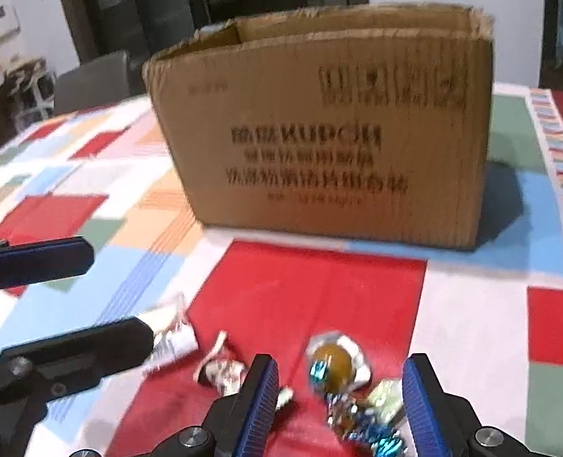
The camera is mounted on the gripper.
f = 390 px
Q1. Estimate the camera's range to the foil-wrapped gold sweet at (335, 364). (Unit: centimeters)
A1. about 19.5 centimeters

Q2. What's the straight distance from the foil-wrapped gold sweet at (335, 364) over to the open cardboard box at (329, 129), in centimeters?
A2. about 13.6 centimeters

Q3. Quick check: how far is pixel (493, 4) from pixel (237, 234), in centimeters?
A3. about 118.9 centimeters

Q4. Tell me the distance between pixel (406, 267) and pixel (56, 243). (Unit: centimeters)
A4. about 21.3 centimeters

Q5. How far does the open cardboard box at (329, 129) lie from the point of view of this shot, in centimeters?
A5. about 22.6 centimeters

